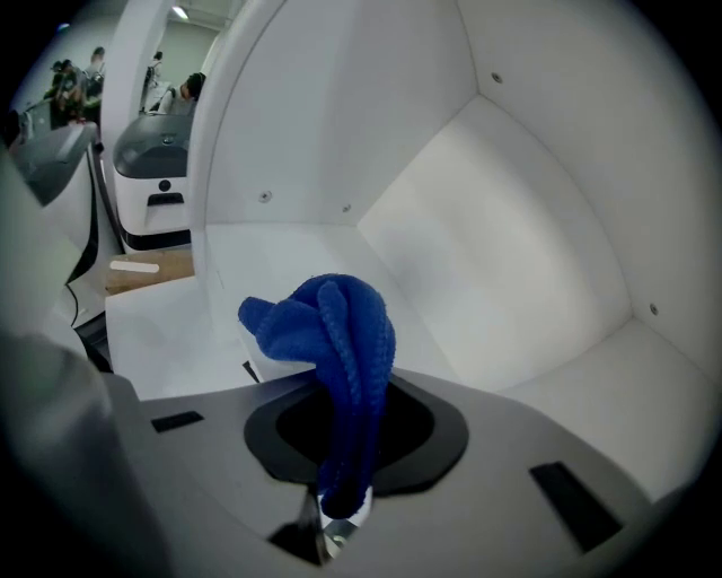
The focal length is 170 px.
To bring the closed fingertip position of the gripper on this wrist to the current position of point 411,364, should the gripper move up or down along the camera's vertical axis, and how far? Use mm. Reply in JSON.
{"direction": "down", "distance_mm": 59}

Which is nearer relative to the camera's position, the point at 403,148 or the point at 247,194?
the point at 247,194

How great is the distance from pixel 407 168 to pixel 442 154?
0.057 metres

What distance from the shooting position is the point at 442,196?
21.3 cm

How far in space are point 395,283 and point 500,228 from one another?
0.586ft

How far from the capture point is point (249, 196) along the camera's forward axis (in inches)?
5.48

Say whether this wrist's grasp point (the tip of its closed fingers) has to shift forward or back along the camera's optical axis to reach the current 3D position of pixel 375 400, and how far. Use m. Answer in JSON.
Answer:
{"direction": "back", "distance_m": 0.039}

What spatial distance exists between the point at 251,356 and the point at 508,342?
0.311 metres

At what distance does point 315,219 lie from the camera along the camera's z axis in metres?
0.231

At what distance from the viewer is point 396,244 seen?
10.82 inches

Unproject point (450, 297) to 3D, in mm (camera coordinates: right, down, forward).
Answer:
(135, 20, 239)

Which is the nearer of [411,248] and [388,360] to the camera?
[388,360]

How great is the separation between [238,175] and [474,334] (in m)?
0.346

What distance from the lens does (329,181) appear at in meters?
0.185

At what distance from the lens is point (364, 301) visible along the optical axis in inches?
3.54

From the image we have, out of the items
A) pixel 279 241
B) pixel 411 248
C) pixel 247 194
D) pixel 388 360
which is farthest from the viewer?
pixel 411 248

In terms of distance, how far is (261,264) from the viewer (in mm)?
157

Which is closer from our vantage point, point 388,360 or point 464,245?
point 388,360

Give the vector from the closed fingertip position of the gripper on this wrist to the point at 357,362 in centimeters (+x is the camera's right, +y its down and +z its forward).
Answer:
(0.5, -1.7, -3.3)

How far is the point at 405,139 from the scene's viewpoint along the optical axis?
0.587ft

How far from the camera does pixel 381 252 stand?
0.295 meters

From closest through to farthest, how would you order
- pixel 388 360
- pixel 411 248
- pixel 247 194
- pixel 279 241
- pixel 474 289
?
pixel 388 360 → pixel 247 194 → pixel 279 241 → pixel 474 289 → pixel 411 248

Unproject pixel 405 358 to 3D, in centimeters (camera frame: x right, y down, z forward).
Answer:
(6.1, 10.2, 21.9)

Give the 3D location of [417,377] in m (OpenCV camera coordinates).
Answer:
(0.031, 0.051, 0.083)

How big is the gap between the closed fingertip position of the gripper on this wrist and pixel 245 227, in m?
0.174

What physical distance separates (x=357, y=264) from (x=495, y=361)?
0.871 feet

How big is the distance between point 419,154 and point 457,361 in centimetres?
33.7
